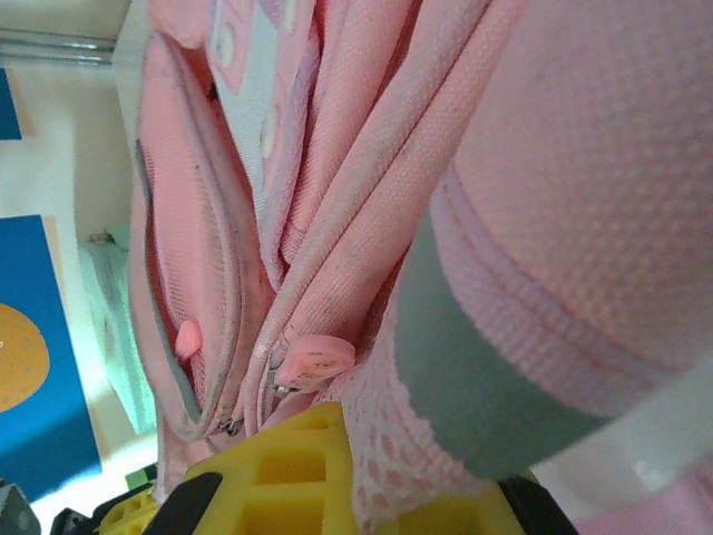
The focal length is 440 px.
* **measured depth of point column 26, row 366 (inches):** 24
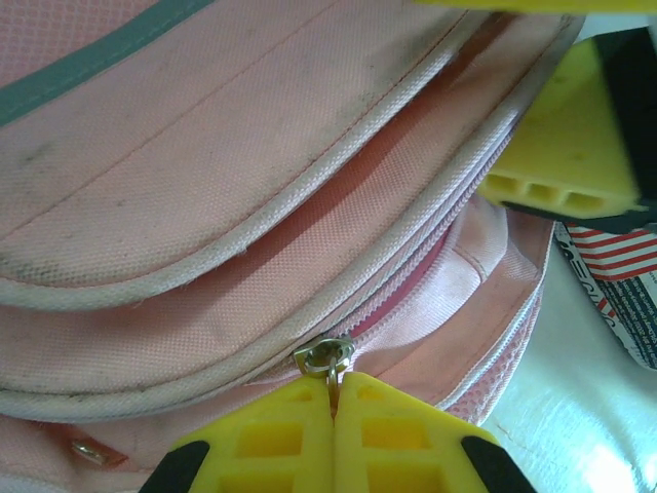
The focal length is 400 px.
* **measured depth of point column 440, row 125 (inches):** 4
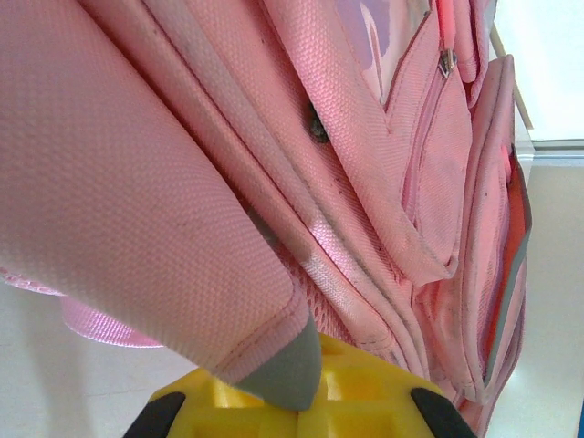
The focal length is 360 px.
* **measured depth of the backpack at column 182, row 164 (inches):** 3
